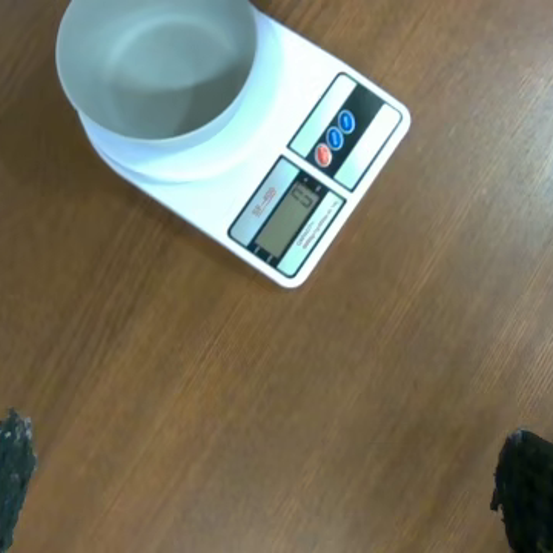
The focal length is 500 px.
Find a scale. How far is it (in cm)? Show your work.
Position in the image: (314, 131)
Opposite edges: (185, 218), (307, 41)
Size in pixels = sqrt((307 - 185)^2 + (218 - 41)^2) = 215 px
True size: about 15.2 cm
Distance = focal length * true size / size in pixels = 500 * 15.2 / 215 = 35.3 cm
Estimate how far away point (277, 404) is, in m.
0.348
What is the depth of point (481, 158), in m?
0.360
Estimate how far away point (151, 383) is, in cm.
35.3
